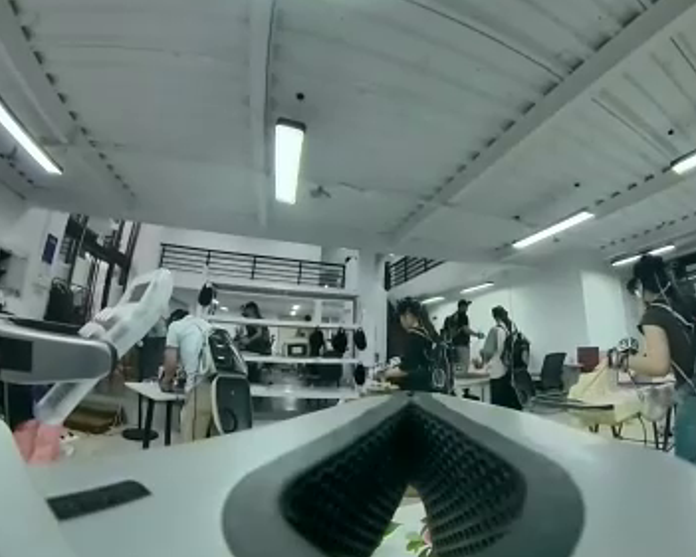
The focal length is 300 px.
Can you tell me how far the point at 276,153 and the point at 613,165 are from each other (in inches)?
128.54

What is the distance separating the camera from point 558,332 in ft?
13.63

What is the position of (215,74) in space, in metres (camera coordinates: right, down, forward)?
(-1.020, -1.423, 1.867)

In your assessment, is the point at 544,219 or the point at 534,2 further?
the point at 544,219

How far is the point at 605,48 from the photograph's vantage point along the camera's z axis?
3.509 ft

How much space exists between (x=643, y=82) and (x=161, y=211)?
5737mm

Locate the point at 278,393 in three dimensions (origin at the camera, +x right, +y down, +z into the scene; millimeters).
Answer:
(-822, 1319, 3432)

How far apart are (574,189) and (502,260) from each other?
1.93 metres

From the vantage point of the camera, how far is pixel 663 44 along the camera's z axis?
87.5 centimetres

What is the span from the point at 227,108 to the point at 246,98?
9.15 inches

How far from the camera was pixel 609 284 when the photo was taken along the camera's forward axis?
12.796 feet

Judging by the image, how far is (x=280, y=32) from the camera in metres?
1.50

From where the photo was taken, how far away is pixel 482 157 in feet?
7.91

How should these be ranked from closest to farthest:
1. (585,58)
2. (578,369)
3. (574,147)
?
(585,58) → (574,147) → (578,369)

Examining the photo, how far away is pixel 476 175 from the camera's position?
252.6 cm

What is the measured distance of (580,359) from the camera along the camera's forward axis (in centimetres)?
382.7

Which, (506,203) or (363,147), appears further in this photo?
(506,203)

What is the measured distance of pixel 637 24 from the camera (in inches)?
32.54

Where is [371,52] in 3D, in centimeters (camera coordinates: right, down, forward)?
(9.2, -141.4, 159.2)

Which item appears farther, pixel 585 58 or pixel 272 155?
pixel 272 155

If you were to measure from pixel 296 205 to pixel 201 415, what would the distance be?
2.76 metres

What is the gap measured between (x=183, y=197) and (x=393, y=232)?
3097 millimetres

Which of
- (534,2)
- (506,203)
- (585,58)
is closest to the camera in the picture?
(534,2)
